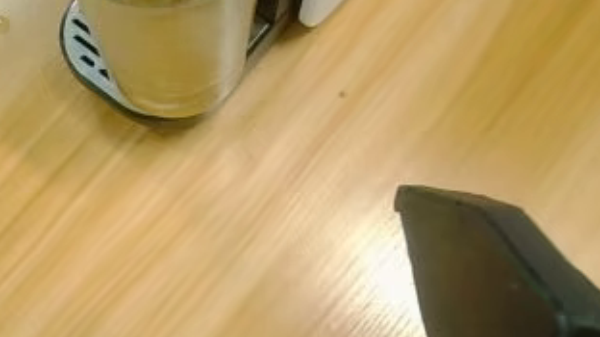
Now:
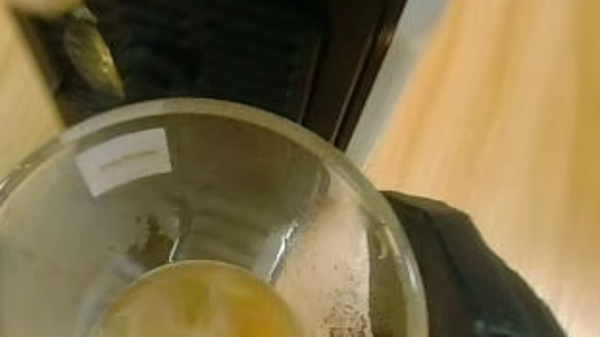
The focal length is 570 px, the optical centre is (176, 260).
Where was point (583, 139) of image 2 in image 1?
[505, 24]
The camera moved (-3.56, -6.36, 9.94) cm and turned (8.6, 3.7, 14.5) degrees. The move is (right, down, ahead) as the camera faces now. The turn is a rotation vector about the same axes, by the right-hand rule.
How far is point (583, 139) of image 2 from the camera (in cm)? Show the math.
Same point in image 1: (505, 24)
Lens distortion: small
Corrected for the turn = (505, 24) rotated by (-8.6, -3.7, -14.5) degrees = (389, 61)
Disparity in x = 389 − 583 = -194 px
Pixels from centre = 389 − 176 = 213 px
Depth = (focal length × move right − pixels from centre × move ahead) ÷ disparity = (570 × (-3.56) − 213 × 9.94) ÷ (-194) = (-2029.2 − 2117.22) ÷ (-194) = -4146.42 ÷ (-194) = 21.4 cm
